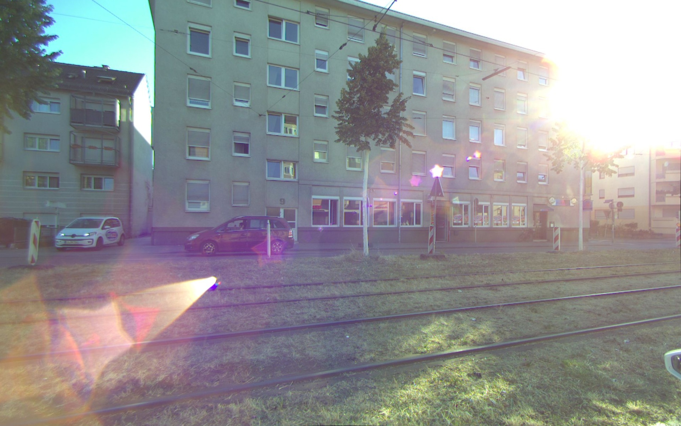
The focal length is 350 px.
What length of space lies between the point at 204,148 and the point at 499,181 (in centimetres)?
2177

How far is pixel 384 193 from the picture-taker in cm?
2350

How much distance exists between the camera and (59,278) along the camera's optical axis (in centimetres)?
717

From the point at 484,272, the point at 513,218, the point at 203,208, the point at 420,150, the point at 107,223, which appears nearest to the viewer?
the point at 484,272

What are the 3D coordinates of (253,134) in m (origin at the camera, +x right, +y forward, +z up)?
(-5.15, 19.97, 4.47)

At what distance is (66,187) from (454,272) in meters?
32.2

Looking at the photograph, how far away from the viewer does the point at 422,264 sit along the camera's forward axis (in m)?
10.7

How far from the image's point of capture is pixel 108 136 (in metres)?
29.8

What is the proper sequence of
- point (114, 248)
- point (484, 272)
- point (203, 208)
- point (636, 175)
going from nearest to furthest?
point (484, 272)
point (114, 248)
point (203, 208)
point (636, 175)

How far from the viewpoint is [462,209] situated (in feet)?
86.9

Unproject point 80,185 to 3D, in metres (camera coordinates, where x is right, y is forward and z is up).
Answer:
(-21.93, 29.16, 2.43)

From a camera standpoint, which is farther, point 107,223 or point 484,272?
point 107,223

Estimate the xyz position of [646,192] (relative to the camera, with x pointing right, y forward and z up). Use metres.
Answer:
(39.37, 45.39, 2.92)

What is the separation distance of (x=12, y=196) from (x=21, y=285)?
28.8m

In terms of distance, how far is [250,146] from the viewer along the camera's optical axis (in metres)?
19.9

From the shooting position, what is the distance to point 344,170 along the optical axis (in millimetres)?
22261

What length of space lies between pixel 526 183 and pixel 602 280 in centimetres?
2250

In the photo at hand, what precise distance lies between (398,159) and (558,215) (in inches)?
664

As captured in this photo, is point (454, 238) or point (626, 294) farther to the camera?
point (454, 238)

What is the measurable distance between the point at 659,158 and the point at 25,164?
68.4m

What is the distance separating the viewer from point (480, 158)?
26.9 m

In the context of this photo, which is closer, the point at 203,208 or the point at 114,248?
the point at 114,248

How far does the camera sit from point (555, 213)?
30.3 metres
